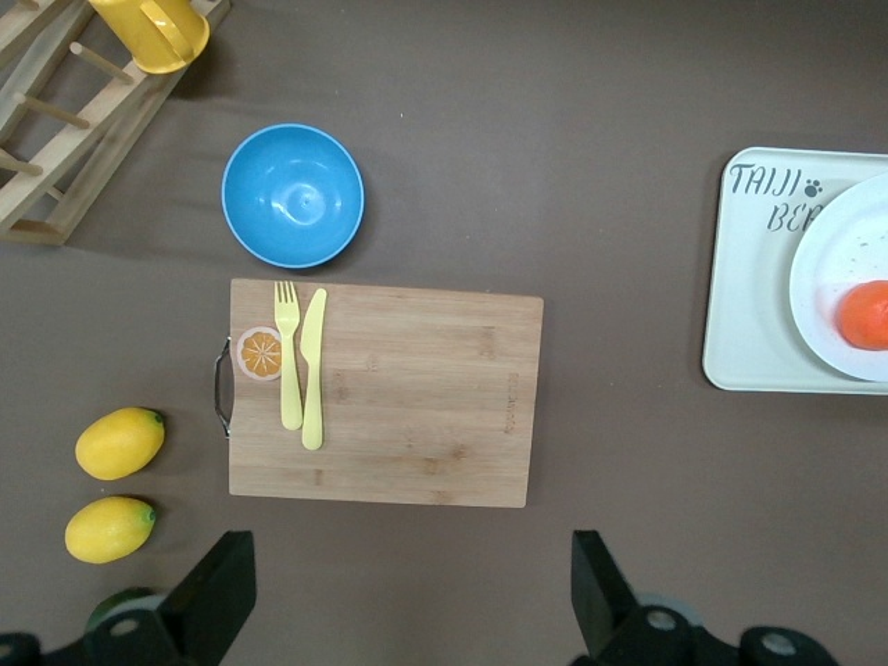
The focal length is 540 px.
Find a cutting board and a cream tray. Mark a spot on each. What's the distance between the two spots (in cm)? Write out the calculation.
Cutting board: at (403, 403), depth ≈ 58.5 cm
Cream tray: at (755, 312), depth ≈ 60.3 cm
Offset across the image ≈ 40.8 cm
Depth offset = 60.3 - 58.5 = 1.8 cm
Distance = sqrt(offset across the image^2 + depth offset^2) = sqrt(40.8^2 + 1.8^2) = 40.8 cm
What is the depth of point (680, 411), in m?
0.616
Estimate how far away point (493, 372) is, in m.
0.585
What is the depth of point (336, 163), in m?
0.531
